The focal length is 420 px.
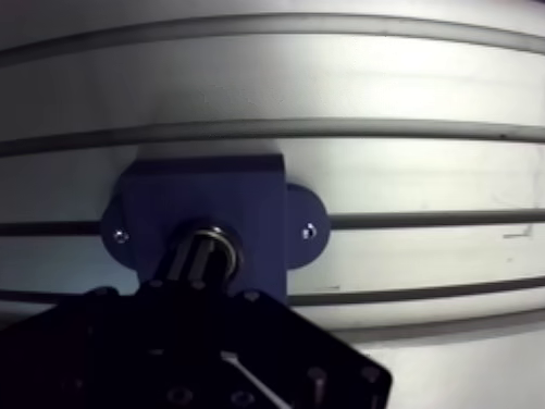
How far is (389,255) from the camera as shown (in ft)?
0.732

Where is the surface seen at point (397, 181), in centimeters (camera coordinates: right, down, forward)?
(6.3, -1.2, 20.5)

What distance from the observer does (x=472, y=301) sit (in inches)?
9.42

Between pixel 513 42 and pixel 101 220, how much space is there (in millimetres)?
234

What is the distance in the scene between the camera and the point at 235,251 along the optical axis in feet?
0.606

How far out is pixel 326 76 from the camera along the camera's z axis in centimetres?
18.5

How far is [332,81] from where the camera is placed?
0.185 meters

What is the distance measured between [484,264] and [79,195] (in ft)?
0.775

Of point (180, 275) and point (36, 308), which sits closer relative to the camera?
point (180, 275)

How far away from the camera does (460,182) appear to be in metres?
0.206

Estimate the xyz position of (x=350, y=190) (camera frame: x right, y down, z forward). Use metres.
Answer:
(0.039, -0.007, 0.208)

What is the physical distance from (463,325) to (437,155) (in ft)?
0.393

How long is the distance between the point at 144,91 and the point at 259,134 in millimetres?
59

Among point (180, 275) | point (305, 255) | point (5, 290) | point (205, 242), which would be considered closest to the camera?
point (180, 275)

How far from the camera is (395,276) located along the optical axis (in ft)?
0.751

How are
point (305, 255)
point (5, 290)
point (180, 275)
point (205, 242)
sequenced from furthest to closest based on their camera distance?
point (5, 290) → point (305, 255) → point (205, 242) → point (180, 275)

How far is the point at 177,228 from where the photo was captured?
18.8 cm

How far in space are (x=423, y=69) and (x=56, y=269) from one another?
0.232 m

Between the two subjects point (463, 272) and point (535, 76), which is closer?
point (535, 76)

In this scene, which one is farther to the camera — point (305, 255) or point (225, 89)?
point (305, 255)

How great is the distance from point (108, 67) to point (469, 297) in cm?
24.4

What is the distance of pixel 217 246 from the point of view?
180 millimetres

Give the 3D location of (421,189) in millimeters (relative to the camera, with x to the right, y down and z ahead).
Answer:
(77, -8, 207)
